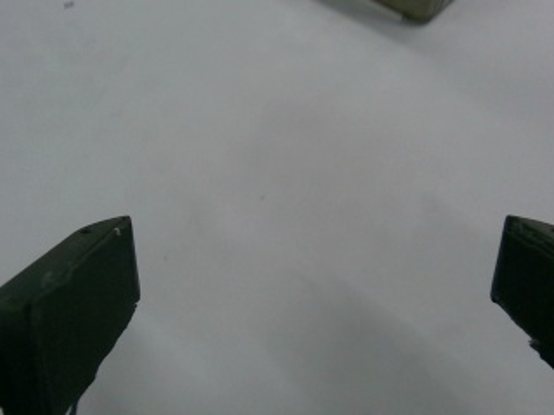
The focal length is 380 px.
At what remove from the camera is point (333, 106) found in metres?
0.185

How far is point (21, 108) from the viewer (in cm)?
18.4

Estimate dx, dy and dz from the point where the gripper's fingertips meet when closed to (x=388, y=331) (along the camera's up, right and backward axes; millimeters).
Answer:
(-38, 30, -22)

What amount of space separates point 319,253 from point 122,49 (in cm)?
15.5

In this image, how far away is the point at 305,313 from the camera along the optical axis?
137 millimetres

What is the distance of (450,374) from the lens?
128mm

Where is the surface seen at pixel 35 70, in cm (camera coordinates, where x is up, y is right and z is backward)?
(7.2, -12.6, -19.7)

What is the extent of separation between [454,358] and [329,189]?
7.9 cm

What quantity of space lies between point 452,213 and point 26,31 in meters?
0.243

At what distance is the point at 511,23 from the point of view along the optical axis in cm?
21.6

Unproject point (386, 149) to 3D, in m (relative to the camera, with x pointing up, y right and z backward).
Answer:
(0.027, 0.051, -0.173)

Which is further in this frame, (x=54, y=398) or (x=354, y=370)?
(x=354, y=370)

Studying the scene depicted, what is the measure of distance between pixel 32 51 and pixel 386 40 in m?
0.194

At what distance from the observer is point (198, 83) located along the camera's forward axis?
0.629 ft

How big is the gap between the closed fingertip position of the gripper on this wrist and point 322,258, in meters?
0.038

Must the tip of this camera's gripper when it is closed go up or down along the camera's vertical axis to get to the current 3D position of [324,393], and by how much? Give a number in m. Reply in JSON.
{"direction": "down", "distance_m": 0.056}

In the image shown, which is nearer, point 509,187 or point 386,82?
point 509,187

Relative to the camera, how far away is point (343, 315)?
137mm

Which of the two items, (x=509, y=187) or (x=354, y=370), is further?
(x=509, y=187)

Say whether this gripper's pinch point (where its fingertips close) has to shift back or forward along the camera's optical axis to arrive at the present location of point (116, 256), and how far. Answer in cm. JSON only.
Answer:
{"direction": "back", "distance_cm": 3.0}

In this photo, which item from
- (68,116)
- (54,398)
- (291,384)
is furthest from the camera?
(68,116)

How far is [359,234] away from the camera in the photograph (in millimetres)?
152

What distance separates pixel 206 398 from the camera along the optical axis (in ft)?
0.407

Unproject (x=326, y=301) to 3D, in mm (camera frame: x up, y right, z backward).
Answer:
(-35, 18, -139)

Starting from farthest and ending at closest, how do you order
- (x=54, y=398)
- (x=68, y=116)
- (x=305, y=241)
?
1. (x=68, y=116)
2. (x=305, y=241)
3. (x=54, y=398)

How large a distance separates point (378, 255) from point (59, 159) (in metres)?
0.145

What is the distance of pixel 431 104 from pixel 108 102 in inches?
6.32
